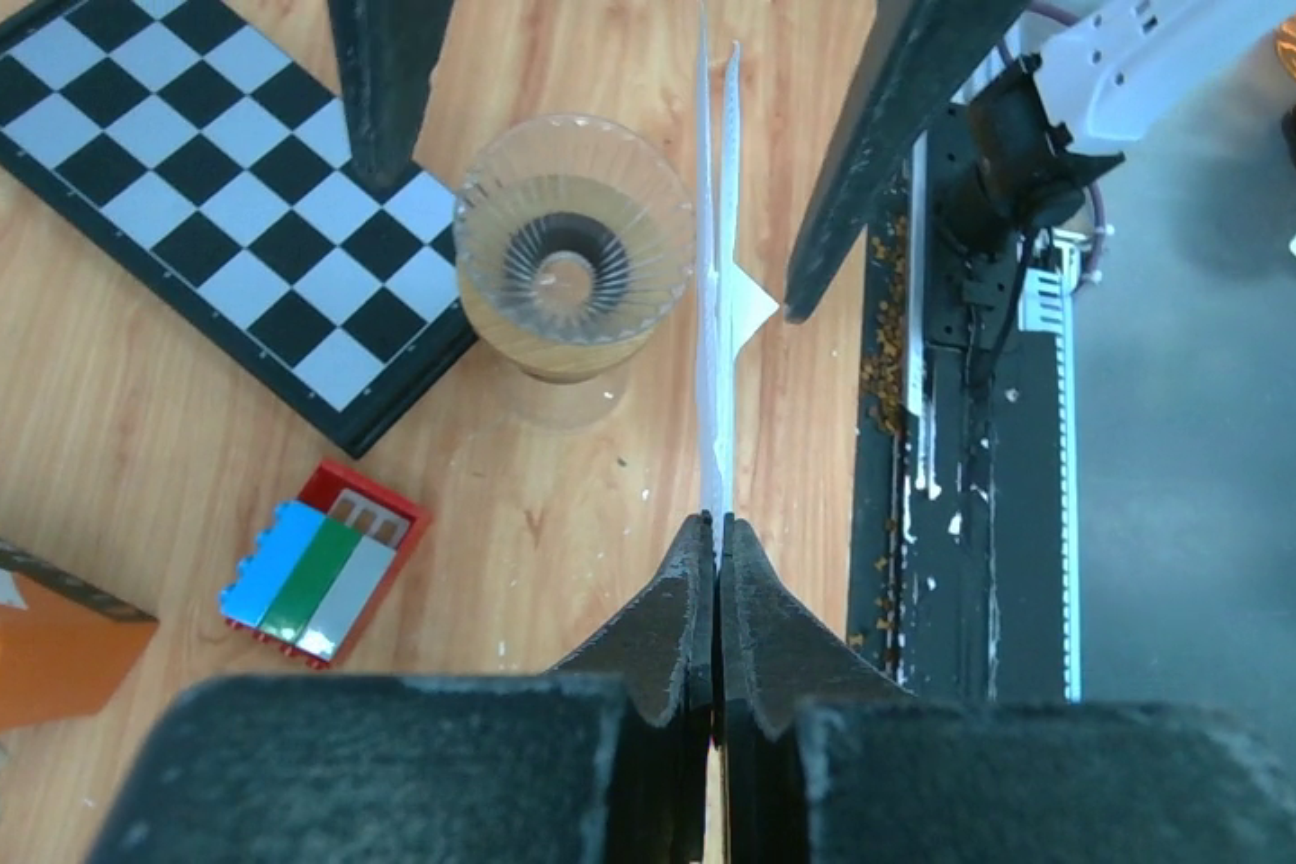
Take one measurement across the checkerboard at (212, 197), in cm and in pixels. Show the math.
Actual span ~ 15.8 cm
Endpoints: (143, 281), (313, 78)
Span in the image = sqrt((313 - 143)**2 + (281 - 78)**2) = 265 px
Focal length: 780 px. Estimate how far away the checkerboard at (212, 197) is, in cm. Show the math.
Depth = focal length * actual span / span in the image = 780 * 15.8 / 265 = 46.5 cm
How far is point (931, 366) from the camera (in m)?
0.557
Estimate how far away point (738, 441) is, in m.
0.516
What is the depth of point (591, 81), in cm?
55.6
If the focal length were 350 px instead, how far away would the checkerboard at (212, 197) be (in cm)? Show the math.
Depth = focal length * actual span / span in the image = 350 * 15.8 / 265 = 20.9 cm
